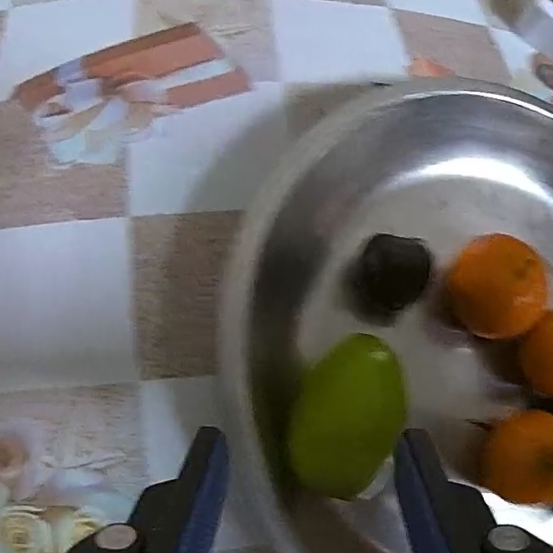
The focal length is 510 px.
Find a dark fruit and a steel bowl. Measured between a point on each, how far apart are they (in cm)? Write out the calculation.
Dark fruit: at (391, 270), depth: about 17.5 cm
Steel bowl: at (443, 164), depth: about 20.9 cm
Gap in the image plane: about 5.7 cm
Depth gap = 20.9 - 17.5 = 3.4 cm
Total distance = sqrt(gap in the image plane^2 + depth gap^2) = sqrt(5.7^2 + 3.4^2) = 6.6 cm
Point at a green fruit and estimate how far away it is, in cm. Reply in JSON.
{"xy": [346, 424], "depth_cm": 14.7}
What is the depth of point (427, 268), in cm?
17.7
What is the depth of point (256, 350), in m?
0.154
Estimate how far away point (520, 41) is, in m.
0.258
